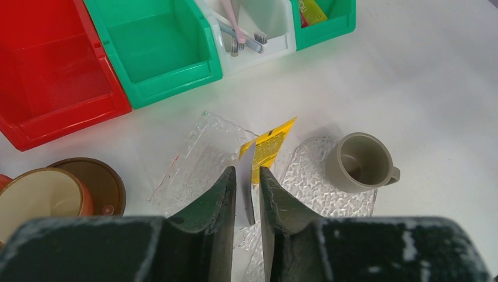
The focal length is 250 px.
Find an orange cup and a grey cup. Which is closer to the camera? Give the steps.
Orange cup: pixel (46, 193), depth ~ 20.3 cm
Grey cup: pixel (360, 170), depth ~ 32.2 cm
Comparison: 20.3 < 32.2
Answer: orange cup
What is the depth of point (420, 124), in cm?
38.3
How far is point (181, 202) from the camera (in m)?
0.291
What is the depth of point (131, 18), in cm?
36.2
